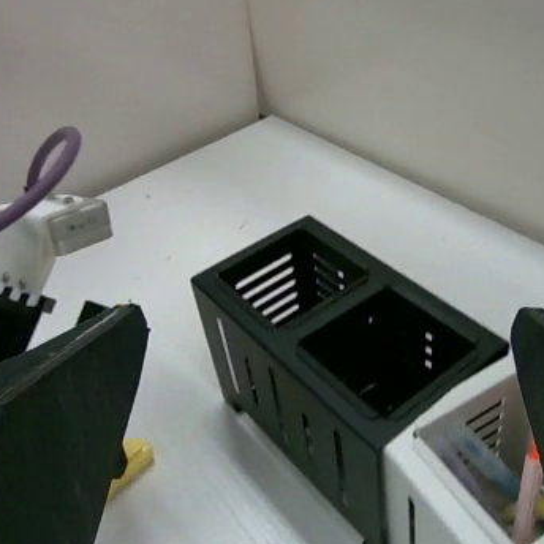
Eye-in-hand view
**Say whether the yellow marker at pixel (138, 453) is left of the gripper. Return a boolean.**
true

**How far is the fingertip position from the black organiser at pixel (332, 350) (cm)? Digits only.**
25.6

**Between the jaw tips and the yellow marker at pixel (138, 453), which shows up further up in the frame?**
the jaw tips

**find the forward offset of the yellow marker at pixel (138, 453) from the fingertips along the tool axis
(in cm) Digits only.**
9.4

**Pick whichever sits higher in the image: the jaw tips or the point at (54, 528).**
the jaw tips

